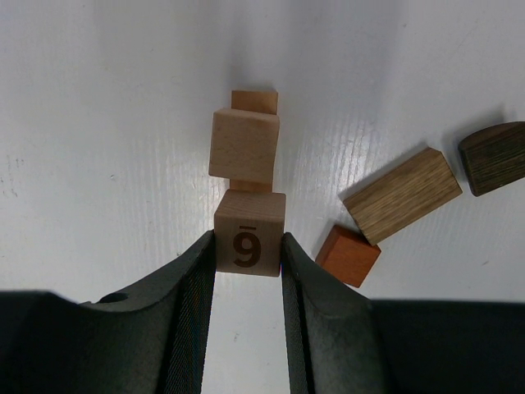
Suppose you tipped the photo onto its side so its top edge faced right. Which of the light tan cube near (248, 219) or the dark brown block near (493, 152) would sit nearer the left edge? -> the light tan cube
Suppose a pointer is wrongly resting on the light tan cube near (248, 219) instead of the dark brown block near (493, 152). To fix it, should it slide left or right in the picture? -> right
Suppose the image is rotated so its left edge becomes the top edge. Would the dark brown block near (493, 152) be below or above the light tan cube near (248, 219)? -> below
